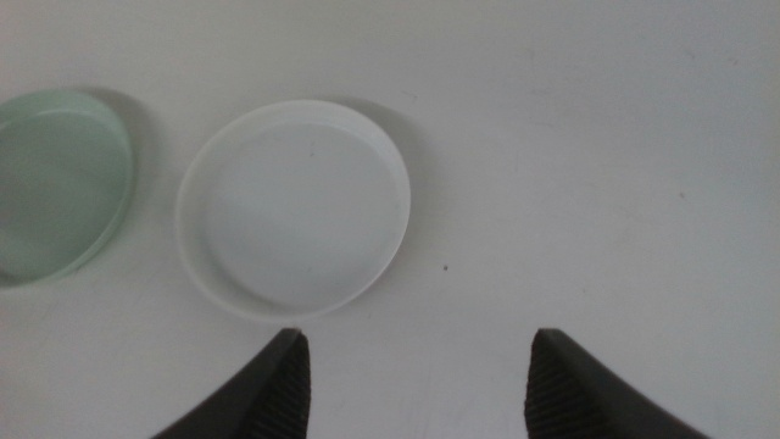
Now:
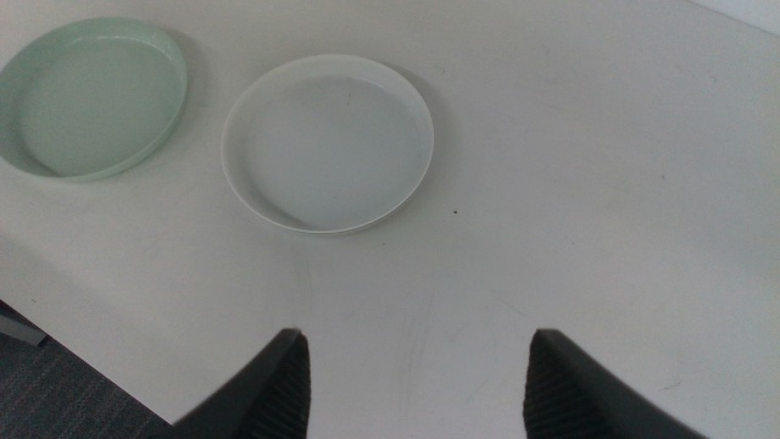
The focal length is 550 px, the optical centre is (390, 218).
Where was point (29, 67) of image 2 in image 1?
out of view
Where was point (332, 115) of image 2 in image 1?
[295, 171]
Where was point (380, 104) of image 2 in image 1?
[347, 150]
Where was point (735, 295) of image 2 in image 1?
[775, 327]
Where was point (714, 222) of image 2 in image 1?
[744, 240]
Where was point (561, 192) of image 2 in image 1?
[563, 226]
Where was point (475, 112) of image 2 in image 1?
[456, 142]
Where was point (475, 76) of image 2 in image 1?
[451, 98]
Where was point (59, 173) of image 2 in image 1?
[11, 278]
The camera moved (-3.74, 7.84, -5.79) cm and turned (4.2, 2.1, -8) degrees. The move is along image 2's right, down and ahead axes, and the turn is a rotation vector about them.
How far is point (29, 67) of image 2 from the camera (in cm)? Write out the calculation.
Match in image 1: out of view, so can't triangulate
Estimated depth ~ 55.1 cm
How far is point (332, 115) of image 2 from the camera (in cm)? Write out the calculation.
Match in image 1: (295, 171)
Lens distortion: small
With the camera's turn undone = (295, 171) rotated by (-4.2, -2.1, 8) degrees = (279, 197)
Parallax in y = 197 - 115 = 82 px
Pixels from centre = 197 - 218 = -21 px
Depth = (focal length * move down - pixels from centre * move ahead) / parallax = (550 * 7.84 - (-21) * (-5.79)) / 82 = (4312 - 121.59) / 82 = 4190.41 / 82 = 51.1 cm
